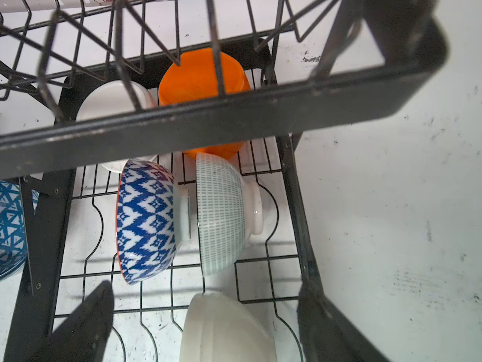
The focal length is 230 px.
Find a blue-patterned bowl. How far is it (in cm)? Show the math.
Position in the image: (144, 210)
Edges: (116, 221), (188, 221)
Size in the image = 188 − 116 = 72 px
Real size ≈ 6.5 cm
Distance = focal length × real size ÷ size in the image = 230 × 6.5 ÷ 72 = 20.8 cm
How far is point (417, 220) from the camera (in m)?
0.26
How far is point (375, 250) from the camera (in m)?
0.26
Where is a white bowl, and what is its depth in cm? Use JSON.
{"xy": [227, 341], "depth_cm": 16.3}
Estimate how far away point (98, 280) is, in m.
0.29
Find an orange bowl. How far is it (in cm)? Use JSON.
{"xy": [183, 80], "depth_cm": 25.0}
